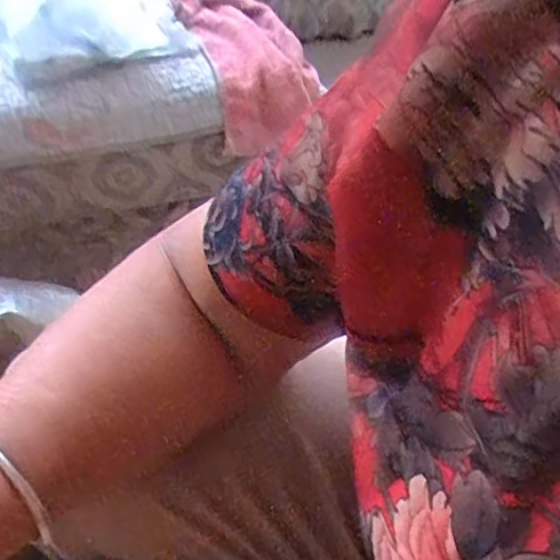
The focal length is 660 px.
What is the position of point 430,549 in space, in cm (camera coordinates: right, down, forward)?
(5.6, 10.0, 25.0)

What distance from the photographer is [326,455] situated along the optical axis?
0.431 meters

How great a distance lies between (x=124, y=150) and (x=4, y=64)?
182mm

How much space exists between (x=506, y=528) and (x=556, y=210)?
110 millimetres

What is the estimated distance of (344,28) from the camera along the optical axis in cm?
188.4

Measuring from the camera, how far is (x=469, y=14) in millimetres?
200

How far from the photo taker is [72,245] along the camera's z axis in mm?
906

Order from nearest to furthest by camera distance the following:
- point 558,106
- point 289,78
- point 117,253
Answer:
1. point 558,106
2. point 289,78
3. point 117,253

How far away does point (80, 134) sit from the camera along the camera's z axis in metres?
0.740

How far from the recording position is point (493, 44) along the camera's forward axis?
19.9 centimetres

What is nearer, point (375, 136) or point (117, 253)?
point (375, 136)

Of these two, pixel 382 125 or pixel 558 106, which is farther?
pixel 382 125

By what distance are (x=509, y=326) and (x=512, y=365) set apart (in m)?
0.013

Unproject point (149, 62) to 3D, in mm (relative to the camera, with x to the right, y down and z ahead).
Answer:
(-157, -261, 789)

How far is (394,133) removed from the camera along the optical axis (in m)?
0.217

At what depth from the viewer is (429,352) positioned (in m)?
0.248

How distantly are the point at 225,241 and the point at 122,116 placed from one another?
19.39 inches

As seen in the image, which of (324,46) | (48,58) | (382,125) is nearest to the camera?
(382,125)

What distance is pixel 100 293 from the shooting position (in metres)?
0.340

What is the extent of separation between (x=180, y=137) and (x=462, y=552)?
2.107 ft

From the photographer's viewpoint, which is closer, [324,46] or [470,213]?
[470,213]

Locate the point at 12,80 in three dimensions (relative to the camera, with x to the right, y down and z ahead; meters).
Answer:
(-0.309, -0.230, 0.759)

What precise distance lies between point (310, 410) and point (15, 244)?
1.943ft
